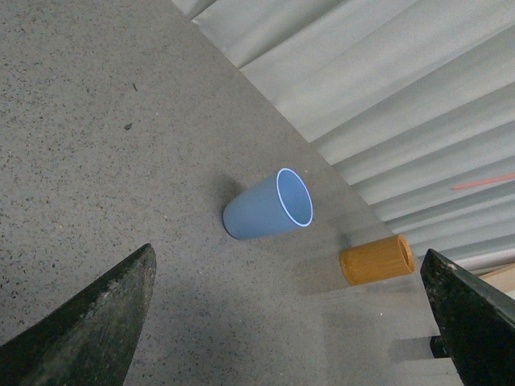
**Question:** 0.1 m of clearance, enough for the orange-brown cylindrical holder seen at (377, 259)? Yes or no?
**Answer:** yes

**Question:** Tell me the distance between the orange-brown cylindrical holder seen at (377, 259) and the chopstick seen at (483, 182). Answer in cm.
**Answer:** 47.2 cm

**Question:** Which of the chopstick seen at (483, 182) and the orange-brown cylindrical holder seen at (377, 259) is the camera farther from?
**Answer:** the chopstick

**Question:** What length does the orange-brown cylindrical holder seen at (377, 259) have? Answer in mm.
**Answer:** 144 mm

